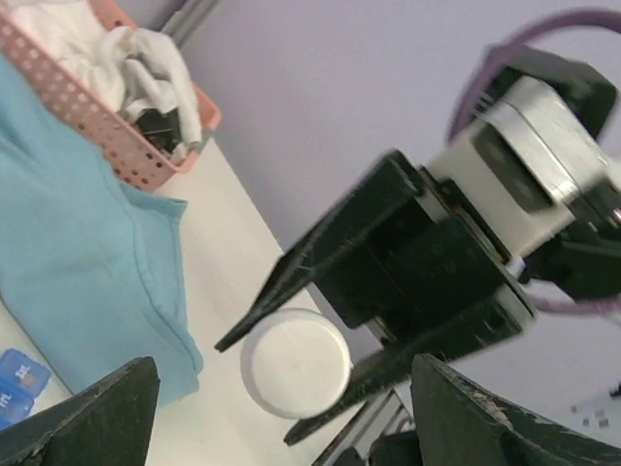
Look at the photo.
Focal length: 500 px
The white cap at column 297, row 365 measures 0.05 m across.
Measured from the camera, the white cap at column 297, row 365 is 0.21 m away.
